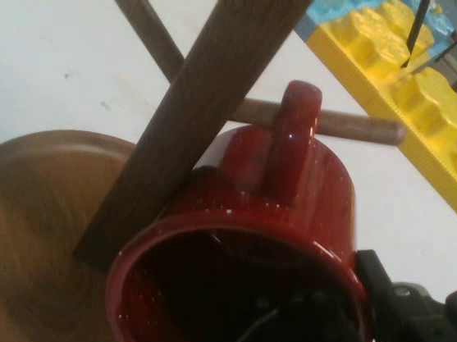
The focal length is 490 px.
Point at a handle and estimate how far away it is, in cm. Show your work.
Pixel: (296, 122)
Edges: (280, 203), (304, 82)
Size in the image = sqrt((304 - 280)^2 + (203 - 82)^2) = 123 px
Physical size ≈ 4.0 cm
Depth = focal length * physical size / size in the image = 490 * 4.0 / 123 = 15.9 cm
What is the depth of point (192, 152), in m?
0.180
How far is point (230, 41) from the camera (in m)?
0.148
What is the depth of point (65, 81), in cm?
32.8
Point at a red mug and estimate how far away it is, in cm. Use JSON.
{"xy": [258, 225], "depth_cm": 13.8}
